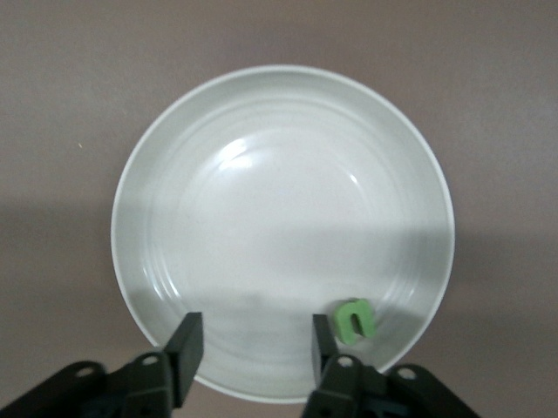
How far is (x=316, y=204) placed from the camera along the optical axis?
0.210 metres

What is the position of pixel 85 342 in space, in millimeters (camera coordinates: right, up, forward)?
(-135, -92, 232)

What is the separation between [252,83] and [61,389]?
16.1 cm

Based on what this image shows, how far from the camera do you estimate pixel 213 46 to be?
208 millimetres

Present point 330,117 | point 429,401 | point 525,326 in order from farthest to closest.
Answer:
point 525,326
point 330,117
point 429,401

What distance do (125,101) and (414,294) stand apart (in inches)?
8.52

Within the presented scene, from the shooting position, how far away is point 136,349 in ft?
0.757

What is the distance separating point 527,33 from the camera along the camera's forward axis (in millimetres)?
201

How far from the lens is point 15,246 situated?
0.742 ft

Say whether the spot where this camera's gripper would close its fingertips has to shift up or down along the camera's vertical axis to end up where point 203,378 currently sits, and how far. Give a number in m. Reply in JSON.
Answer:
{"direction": "down", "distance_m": 0.044}

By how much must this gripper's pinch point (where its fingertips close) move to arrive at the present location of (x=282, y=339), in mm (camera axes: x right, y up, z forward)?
(11, -24, 55)

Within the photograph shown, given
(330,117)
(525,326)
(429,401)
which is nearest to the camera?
(429,401)

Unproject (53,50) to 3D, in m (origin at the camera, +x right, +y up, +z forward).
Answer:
(-0.144, 0.102, 0.212)

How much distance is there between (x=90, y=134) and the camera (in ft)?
0.710

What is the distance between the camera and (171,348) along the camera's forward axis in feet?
0.411

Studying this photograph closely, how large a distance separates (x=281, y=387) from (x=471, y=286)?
13.9 cm

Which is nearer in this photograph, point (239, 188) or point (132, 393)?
point (132, 393)

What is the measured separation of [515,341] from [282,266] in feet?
0.532

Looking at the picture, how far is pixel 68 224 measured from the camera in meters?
0.223

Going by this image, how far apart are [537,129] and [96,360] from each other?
12.88 inches

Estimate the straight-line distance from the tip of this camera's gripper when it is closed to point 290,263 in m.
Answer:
0.059

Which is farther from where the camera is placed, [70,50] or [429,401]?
[70,50]

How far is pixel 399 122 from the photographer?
0.184 metres

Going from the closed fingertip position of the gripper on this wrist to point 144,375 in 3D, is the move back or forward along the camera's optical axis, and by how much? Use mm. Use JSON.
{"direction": "back", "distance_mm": 56}

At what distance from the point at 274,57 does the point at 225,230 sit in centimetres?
11.1

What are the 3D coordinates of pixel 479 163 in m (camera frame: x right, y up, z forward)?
(0.124, 0.029, 0.209)
